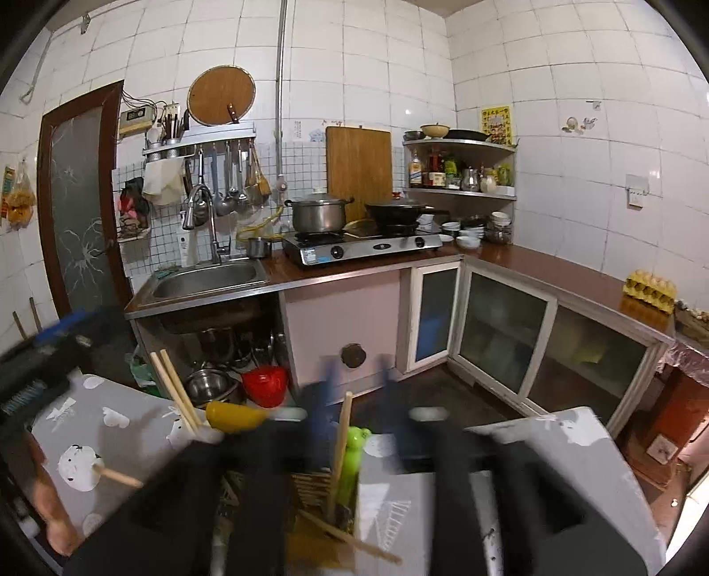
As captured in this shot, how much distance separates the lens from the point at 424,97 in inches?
61.06

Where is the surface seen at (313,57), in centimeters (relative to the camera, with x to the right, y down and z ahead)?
(-25.1, -138.0, 115.8)

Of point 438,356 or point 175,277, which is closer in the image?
point 175,277

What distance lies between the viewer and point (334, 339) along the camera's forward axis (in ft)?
3.868

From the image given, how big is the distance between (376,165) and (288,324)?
1.109 m

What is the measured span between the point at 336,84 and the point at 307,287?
1243 mm

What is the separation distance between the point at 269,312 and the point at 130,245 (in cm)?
91.1

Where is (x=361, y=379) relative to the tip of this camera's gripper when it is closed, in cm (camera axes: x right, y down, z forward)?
(3.1, 41.3, 121.6)

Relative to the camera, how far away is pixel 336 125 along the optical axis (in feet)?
4.527

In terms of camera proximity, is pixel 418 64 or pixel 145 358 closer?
pixel 145 358

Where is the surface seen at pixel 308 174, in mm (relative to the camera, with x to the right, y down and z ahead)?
(-264, -647, 1412)

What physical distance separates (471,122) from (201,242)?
1.970 meters

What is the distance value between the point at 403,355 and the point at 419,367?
154mm

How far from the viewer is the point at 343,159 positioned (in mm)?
1448

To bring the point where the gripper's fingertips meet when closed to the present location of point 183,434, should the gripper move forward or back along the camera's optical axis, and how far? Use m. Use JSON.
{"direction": "forward", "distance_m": 0.178}

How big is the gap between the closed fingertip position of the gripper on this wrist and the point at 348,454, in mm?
94

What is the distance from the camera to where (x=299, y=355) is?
3.632 feet

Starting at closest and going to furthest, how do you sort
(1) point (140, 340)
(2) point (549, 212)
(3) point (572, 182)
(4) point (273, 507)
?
(4) point (273, 507)
(1) point (140, 340)
(3) point (572, 182)
(2) point (549, 212)

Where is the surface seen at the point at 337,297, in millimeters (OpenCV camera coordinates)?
(-74, 29, 1117)

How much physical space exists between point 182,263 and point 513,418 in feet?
6.156

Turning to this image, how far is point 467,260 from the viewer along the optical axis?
1.291 m

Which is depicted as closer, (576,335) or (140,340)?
(140,340)

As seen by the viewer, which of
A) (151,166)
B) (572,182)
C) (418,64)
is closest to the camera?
(151,166)

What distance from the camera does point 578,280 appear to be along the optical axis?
3.028 feet

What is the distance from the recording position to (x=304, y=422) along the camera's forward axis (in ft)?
0.248

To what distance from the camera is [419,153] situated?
5.308 ft

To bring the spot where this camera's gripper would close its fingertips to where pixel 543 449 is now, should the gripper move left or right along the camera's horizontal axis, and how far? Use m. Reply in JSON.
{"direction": "right", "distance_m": 0.267}
